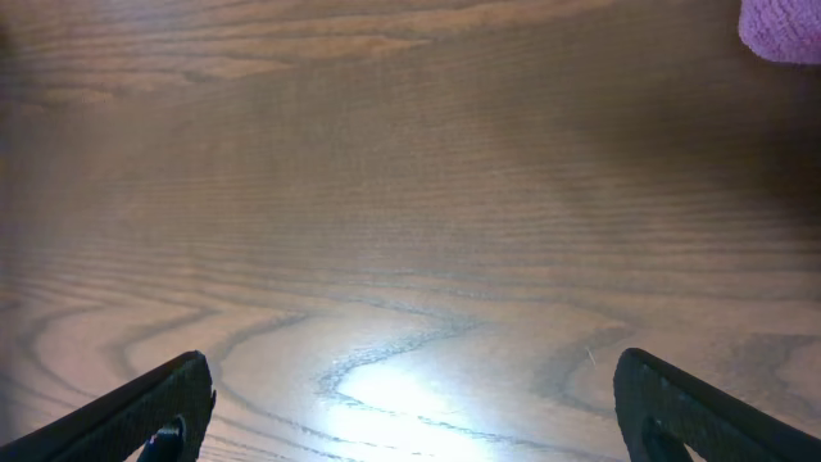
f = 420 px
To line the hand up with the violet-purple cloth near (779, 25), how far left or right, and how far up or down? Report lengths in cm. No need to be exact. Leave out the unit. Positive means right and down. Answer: (17, -8)
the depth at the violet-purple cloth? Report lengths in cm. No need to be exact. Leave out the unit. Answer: 19
